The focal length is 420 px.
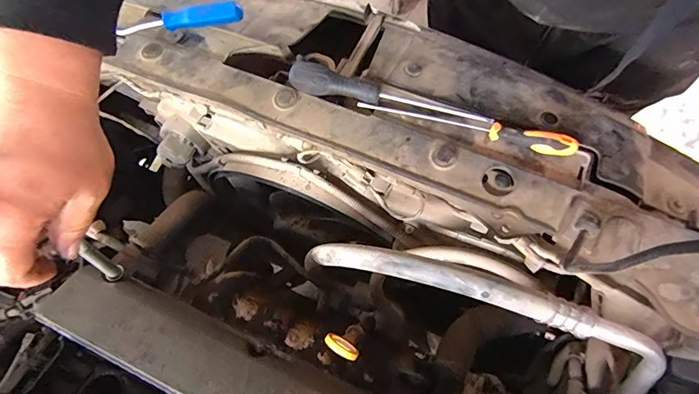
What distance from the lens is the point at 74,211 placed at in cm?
31.5

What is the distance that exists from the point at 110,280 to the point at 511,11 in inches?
24.75

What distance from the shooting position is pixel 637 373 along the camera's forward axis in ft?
1.26

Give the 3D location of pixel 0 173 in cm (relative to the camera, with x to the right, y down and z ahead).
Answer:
(-22.8, -1.5, 27.3)

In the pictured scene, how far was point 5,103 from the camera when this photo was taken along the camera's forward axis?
0.918 feet

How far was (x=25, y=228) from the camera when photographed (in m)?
0.28

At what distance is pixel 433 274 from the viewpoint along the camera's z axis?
37.2 centimetres

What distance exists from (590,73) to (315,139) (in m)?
0.42

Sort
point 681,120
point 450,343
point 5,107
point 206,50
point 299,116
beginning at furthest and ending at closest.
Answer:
point 681,120
point 450,343
point 206,50
point 299,116
point 5,107

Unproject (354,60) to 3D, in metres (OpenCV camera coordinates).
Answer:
(0.006, -0.165, 0.506)

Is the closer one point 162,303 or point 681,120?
point 162,303

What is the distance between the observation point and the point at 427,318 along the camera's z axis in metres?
0.96

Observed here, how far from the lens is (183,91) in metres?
0.50

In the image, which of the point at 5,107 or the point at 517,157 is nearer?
the point at 5,107

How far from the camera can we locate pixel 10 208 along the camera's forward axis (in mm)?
270

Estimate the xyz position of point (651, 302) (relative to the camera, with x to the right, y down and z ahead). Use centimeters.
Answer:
(27.0, 9.4, 37.4)

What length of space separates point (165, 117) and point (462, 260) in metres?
0.47

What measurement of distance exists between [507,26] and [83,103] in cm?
56.5

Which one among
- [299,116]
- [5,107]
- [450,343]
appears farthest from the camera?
[450,343]

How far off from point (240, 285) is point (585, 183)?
0.45 metres

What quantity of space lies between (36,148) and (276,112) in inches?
9.58

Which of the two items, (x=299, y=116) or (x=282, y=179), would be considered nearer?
(x=299, y=116)

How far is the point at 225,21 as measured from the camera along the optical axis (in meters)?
0.52
